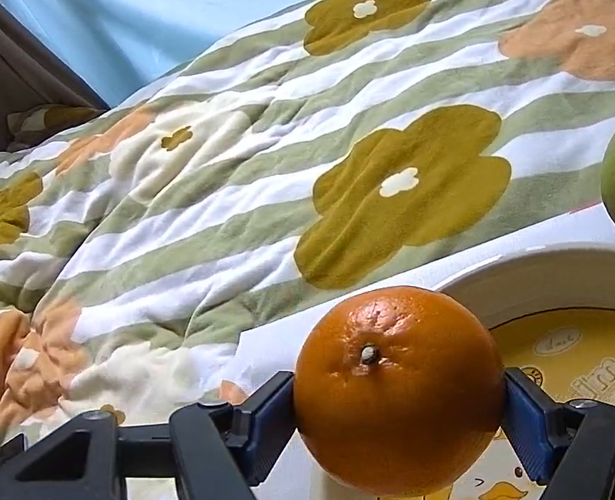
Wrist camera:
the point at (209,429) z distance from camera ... 97 mm.
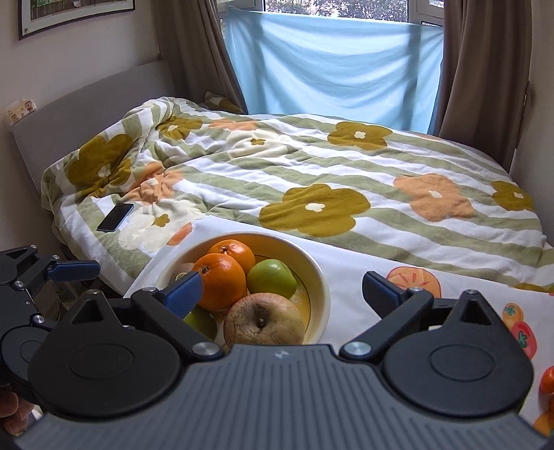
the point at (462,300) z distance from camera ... 71 mm.
